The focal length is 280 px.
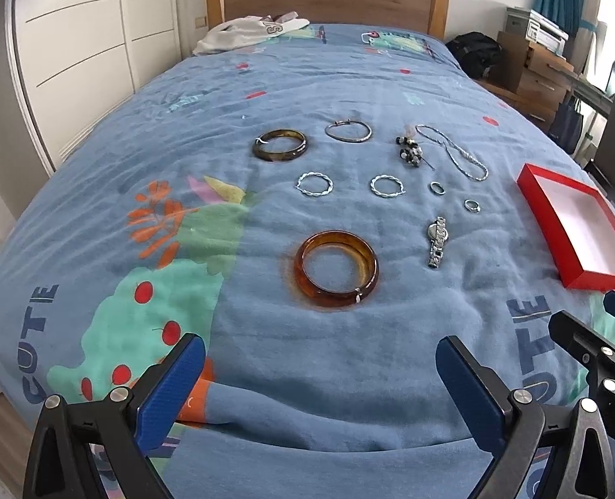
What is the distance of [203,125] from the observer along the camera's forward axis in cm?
42.2

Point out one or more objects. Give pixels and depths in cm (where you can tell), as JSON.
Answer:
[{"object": "bed", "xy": [359, 381], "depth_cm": 17.7}, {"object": "amber bangle", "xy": [335, 274]}]

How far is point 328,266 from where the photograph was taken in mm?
247

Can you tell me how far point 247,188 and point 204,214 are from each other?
0.060m

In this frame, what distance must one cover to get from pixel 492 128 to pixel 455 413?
595mm

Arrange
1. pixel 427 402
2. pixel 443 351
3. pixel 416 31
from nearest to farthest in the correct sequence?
1. pixel 443 351
2. pixel 427 402
3. pixel 416 31

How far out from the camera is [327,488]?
12.4 centimetres

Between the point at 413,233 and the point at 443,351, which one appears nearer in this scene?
the point at 443,351

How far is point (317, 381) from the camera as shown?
0.586 feet

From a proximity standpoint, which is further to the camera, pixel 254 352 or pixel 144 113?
pixel 144 113

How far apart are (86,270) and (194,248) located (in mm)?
152

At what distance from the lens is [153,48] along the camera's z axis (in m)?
1.156

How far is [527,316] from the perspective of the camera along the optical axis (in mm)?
199

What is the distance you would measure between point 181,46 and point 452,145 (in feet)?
6.788

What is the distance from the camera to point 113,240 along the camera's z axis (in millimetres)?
273

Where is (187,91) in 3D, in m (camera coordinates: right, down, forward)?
(-0.325, -0.426, 0.603)

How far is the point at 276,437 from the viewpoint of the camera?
15.0 centimetres

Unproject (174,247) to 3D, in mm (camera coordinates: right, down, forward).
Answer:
(-137, -3, 260)
